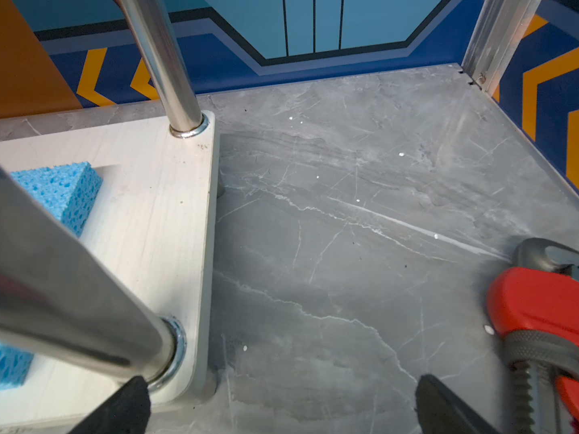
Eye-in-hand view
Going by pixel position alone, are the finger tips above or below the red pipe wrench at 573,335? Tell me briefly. In the shot, the finger tips are below the red pipe wrench at 573,335.
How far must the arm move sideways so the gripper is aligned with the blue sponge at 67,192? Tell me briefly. About 12.8 cm to the left, I think.
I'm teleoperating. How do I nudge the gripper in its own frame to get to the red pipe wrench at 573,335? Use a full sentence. Move 15.3 cm to the right, 2.0 cm down and 4.5 cm forward.
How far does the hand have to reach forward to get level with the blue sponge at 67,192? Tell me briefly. About 9.0 cm along the axis.
